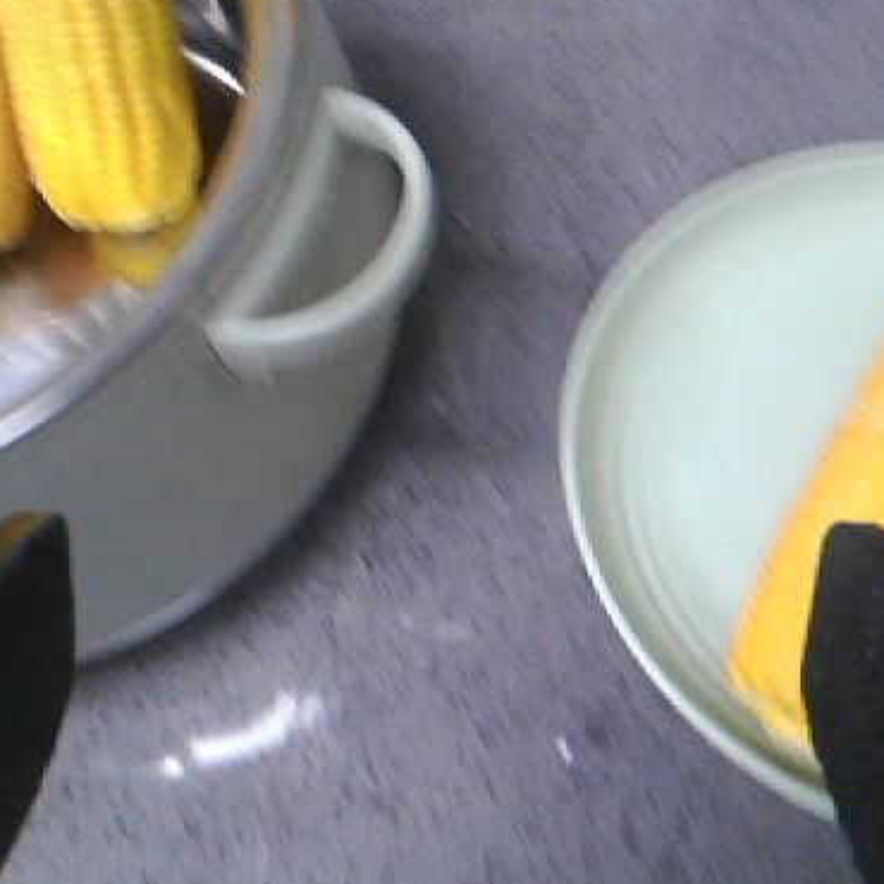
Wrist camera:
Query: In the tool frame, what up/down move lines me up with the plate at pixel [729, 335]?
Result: Down 7.0cm
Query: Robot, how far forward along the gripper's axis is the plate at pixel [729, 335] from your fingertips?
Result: 24.1cm
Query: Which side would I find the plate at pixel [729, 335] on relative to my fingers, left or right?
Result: Right
